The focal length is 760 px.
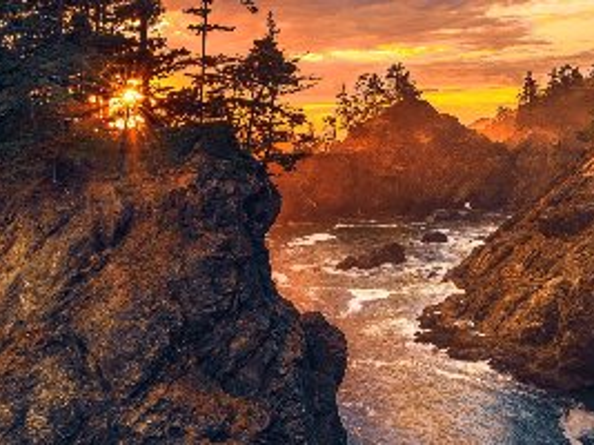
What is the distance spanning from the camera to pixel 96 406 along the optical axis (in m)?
37.2

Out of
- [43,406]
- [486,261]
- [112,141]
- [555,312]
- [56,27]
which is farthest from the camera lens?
[486,261]

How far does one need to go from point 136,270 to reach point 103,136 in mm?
9644

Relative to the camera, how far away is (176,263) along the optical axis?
131 ft

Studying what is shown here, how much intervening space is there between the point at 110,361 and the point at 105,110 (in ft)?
65.3

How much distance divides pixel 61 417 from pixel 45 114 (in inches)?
762

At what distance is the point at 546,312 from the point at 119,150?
128ft

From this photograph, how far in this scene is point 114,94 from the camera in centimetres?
4710

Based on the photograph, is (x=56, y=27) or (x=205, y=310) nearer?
(x=205, y=310)

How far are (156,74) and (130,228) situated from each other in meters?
10.8

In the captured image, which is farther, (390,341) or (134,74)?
(390,341)

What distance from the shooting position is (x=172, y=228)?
134 ft

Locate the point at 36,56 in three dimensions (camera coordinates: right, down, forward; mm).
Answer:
(-16946, -10814, 47748)

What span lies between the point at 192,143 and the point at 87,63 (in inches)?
339

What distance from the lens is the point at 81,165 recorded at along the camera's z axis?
43.6 meters

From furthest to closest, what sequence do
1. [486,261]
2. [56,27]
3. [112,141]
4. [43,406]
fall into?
[486,261]
[56,27]
[112,141]
[43,406]

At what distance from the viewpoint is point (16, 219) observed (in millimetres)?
41907

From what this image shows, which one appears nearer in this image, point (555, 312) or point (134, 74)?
point (134, 74)

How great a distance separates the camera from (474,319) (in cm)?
7215

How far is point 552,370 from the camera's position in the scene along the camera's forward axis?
59594 mm

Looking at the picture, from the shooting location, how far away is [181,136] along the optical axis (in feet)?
145

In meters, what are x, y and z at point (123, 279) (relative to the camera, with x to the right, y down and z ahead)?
(-9.24, 3.01, 39.50)

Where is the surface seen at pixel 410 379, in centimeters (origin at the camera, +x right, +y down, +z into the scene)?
(844, 1192, 5922)
